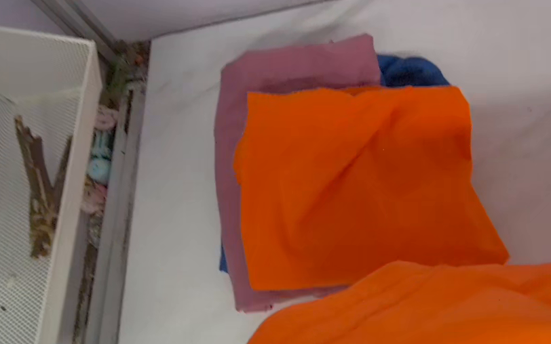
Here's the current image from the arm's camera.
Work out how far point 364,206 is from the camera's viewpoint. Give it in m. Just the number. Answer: 0.375
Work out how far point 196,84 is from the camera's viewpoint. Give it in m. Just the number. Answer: 0.586
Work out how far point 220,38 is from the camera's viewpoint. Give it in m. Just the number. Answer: 0.601
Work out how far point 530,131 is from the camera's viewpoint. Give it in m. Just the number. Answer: 0.434
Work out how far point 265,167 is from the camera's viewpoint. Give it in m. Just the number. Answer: 0.403
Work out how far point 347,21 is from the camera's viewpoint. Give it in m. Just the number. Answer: 0.548
